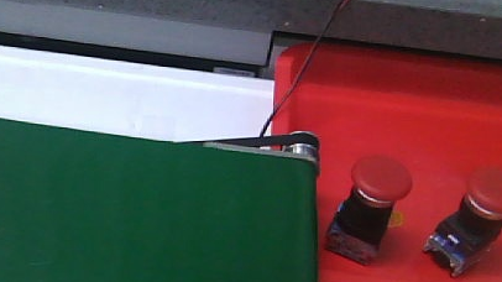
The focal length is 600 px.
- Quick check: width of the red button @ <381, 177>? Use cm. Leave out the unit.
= 3.6
